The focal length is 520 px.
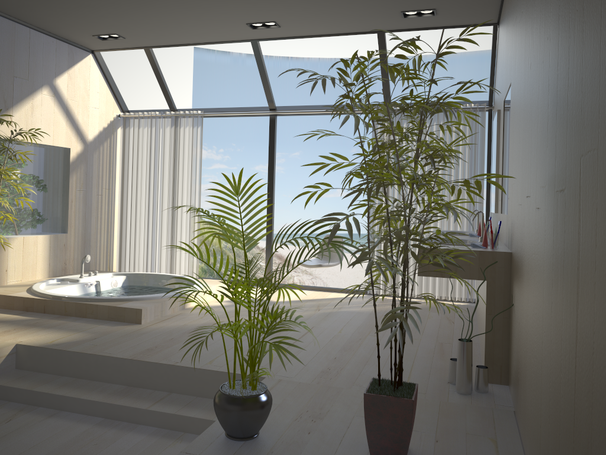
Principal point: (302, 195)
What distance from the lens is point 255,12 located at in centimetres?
482

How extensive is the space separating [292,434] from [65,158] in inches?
186

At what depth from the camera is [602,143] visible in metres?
1.09

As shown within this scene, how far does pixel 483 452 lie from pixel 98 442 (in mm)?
1930

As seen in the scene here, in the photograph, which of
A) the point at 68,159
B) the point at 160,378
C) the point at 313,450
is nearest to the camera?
the point at 313,450

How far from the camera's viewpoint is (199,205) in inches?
254

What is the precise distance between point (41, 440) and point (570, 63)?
2994 mm

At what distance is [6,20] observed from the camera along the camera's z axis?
5.08 m

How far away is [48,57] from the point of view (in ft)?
18.4

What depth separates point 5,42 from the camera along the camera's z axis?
16.7 ft

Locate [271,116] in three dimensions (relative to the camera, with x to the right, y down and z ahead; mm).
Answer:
(-380, -953, 6280)

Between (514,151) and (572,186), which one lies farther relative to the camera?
(514,151)

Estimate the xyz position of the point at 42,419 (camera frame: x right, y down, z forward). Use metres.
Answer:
(-1.50, 1.29, 3.02)

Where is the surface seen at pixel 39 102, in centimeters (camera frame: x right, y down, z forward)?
(-277, -98, 550)

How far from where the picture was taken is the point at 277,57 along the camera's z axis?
646 inches

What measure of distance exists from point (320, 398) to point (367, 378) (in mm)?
444

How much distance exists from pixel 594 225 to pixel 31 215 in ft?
18.3

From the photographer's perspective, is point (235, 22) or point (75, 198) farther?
point (75, 198)

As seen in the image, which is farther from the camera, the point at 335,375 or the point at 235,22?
the point at 235,22

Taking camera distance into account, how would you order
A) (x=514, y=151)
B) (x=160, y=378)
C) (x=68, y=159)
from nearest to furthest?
(x=514, y=151) < (x=160, y=378) < (x=68, y=159)

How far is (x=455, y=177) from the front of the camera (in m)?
5.55

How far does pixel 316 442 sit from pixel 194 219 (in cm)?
451

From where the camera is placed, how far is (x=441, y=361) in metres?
3.47
